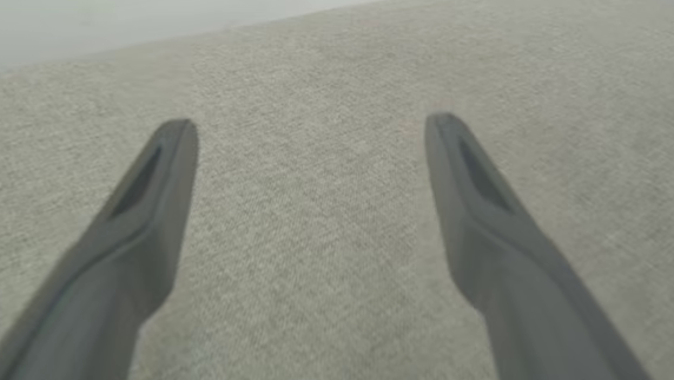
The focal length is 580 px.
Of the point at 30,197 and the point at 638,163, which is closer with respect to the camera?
the point at 30,197

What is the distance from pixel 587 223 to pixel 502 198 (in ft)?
0.429

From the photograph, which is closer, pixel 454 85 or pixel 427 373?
pixel 427 373

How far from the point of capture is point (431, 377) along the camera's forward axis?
0.494 ft

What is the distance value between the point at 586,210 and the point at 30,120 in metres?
0.208

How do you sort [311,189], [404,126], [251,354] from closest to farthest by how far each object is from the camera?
[251,354], [311,189], [404,126]

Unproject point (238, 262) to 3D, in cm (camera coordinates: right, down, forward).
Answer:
(-2.8, 2.0, 17.1)

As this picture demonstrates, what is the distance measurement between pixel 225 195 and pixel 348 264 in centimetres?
4.8

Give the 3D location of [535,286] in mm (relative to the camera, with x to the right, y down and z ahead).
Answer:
(25, 12, 74)

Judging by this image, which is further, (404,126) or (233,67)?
(233,67)

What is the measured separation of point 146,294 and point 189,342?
0.073 meters

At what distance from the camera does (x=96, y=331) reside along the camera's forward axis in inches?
2.69

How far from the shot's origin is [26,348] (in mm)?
64

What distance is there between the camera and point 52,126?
0.705 feet

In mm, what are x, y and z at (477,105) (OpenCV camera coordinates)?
(64, -39, 259)

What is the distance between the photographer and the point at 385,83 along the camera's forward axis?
26.8 cm

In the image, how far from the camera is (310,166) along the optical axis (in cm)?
21.0

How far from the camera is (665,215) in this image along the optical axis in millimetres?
212

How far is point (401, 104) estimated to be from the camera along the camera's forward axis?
252 millimetres

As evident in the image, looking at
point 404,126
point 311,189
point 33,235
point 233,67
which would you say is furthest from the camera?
point 233,67

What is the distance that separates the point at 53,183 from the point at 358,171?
0.102 meters

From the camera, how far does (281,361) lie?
149 mm

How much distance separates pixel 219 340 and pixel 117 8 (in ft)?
1.220
